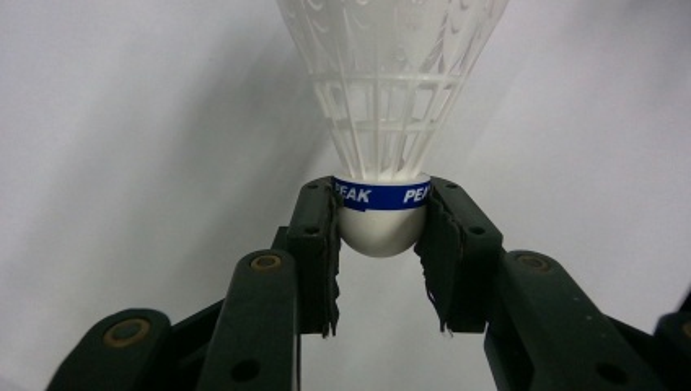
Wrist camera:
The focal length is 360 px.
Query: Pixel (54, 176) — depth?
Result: Depth: 0.155 m.
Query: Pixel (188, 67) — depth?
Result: Depth: 0.156 m.
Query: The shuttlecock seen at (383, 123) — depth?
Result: Depth: 0.068 m.
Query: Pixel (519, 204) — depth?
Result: Depth: 0.174 m.
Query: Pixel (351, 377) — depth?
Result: Depth: 0.174 m.
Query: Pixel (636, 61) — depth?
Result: Depth: 0.173 m.
